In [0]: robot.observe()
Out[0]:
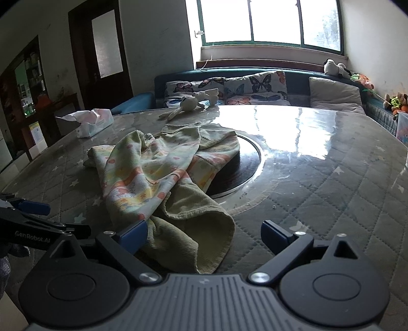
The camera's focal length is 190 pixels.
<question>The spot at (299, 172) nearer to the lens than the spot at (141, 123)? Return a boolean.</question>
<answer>True</answer>
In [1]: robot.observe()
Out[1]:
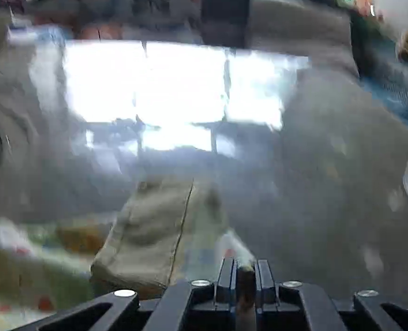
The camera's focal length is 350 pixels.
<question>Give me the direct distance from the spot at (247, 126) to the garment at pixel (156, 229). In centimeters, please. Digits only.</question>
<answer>19.9</answer>
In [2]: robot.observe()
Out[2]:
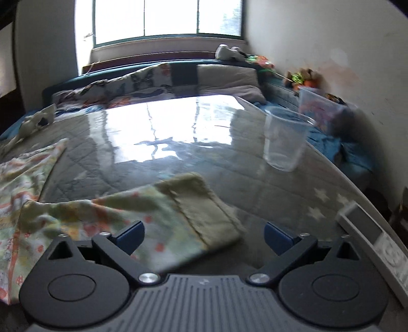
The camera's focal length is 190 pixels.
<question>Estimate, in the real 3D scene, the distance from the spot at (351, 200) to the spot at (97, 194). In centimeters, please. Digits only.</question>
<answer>33.4</answer>
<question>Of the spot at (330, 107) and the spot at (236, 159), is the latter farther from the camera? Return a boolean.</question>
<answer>False</answer>
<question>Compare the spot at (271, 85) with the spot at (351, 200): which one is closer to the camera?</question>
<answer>spot at (351, 200)</answer>
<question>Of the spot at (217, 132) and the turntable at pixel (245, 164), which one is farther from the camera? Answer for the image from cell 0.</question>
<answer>spot at (217, 132)</answer>
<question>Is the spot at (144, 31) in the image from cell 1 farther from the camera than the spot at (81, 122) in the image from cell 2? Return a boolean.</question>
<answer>True</answer>
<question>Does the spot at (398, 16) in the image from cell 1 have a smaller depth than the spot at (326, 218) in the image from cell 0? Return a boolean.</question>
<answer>False</answer>
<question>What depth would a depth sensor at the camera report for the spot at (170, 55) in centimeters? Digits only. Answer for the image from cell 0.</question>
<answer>177.5</answer>
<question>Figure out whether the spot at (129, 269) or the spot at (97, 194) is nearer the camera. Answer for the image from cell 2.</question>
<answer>spot at (129, 269)</answer>
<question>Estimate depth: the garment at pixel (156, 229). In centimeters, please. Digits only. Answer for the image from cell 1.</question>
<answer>17.4</answer>
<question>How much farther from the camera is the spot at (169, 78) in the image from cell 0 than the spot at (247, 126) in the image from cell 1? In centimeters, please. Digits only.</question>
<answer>144.8</answer>
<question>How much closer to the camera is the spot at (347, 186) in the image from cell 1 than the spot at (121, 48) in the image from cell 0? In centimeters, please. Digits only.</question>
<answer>149.2</answer>
